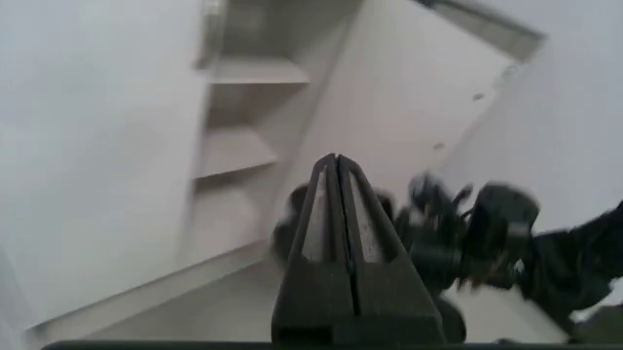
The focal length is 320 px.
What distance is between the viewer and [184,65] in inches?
13.30

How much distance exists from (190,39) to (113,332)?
1.647ft

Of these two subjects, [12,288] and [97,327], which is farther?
[97,327]

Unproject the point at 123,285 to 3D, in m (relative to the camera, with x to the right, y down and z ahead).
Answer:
(-0.283, 0.163, 0.471)

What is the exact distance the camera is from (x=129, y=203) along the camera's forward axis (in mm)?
389

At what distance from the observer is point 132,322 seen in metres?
0.548

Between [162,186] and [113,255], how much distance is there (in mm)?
119

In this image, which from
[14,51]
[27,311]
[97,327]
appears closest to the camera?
[14,51]

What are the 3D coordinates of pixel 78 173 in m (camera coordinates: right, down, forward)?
(-0.239, -0.004, 0.321)

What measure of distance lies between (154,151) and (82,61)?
0.123 metres

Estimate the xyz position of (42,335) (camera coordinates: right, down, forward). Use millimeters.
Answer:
(-357, 211, 413)

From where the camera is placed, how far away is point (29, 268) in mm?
344

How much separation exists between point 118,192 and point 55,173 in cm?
7.0

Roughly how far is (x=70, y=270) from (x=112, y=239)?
5.7cm

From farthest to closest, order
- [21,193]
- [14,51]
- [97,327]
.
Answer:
1. [97,327]
2. [21,193]
3. [14,51]

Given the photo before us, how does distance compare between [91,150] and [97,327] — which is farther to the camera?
[97,327]

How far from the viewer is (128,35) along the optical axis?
28.4 cm

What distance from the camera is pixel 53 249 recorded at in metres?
0.350

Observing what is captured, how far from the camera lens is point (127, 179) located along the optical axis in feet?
1.202

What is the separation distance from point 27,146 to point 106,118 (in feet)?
0.220

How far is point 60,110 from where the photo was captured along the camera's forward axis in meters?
0.278

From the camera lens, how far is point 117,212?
38.4 centimetres

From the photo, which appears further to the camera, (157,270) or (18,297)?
(157,270)
